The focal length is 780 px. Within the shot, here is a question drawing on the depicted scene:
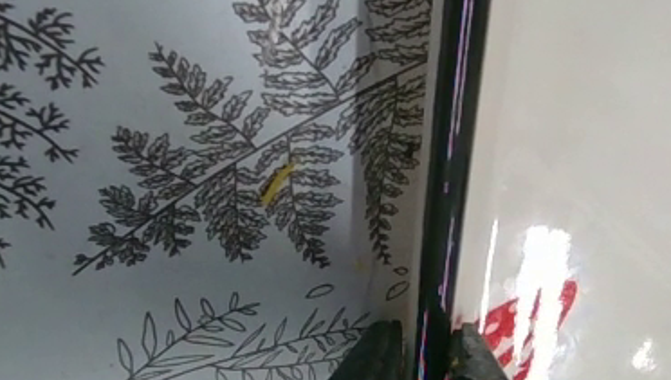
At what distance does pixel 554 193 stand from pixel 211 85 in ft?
0.238

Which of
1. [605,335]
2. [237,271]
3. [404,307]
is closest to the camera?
[237,271]

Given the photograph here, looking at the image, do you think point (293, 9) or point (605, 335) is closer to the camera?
point (293, 9)

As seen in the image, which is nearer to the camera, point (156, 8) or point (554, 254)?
point (156, 8)

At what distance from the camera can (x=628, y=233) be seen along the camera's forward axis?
16.6 centimetres

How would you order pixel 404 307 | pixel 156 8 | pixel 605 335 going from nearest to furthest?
pixel 156 8 → pixel 404 307 → pixel 605 335

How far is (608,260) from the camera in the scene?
0.547 ft

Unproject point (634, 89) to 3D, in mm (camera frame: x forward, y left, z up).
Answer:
(144, -57, 19)

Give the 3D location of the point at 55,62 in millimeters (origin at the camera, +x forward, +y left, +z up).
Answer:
(98, 33, 15)

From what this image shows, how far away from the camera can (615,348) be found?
0.187 meters

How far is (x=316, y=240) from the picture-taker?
0.424 ft

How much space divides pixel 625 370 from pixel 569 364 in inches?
1.00

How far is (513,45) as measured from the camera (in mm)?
126

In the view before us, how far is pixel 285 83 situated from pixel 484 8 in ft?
0.109

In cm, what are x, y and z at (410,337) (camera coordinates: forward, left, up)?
(14.8, -1.5, -2.9)

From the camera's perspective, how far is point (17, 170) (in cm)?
10.2

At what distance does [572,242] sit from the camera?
0.518ft

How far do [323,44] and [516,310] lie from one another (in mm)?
77

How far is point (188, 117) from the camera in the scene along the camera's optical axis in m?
0.109

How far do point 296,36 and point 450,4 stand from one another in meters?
0.025

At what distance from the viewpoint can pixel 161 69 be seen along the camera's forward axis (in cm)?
10.4

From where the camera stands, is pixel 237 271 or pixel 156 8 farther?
pixel 237 271
